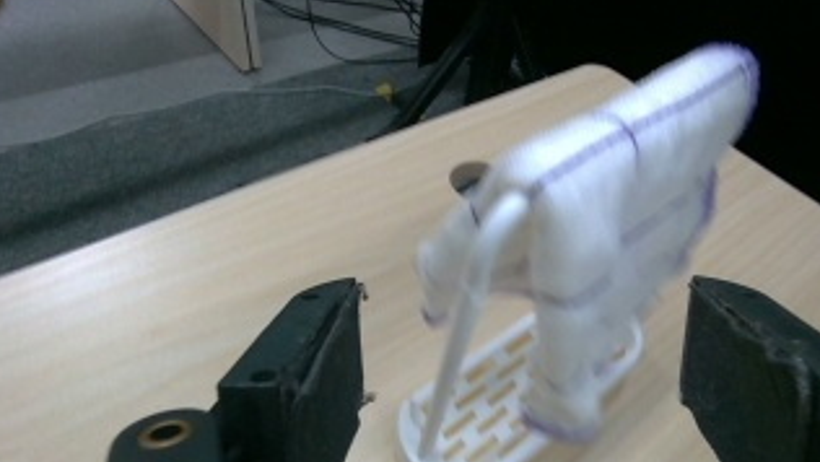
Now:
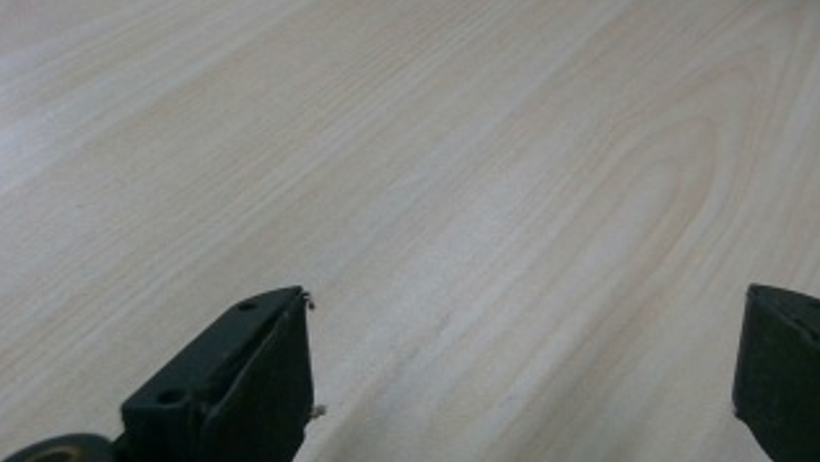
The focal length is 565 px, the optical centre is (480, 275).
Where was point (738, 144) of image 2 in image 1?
out of view
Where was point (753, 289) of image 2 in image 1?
on the gripper
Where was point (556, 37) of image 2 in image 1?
out of view
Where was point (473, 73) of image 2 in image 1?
out of view
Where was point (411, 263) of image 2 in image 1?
out of view
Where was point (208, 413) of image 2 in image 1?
on the gripper
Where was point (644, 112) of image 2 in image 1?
out of view
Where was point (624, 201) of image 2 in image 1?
out of view
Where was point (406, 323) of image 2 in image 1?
out of view
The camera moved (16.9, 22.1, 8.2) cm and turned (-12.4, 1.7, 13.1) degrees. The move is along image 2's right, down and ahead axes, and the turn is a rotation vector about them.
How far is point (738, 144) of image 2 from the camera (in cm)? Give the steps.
Same point in image 1: out of view, so can't triangulate
Estimated depth ≈ 16.6 cm
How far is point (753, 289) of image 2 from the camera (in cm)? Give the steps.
Same point in image 1: it moves with the camera, so can't triangulate
Estimated depth ≈ 8.8 cm
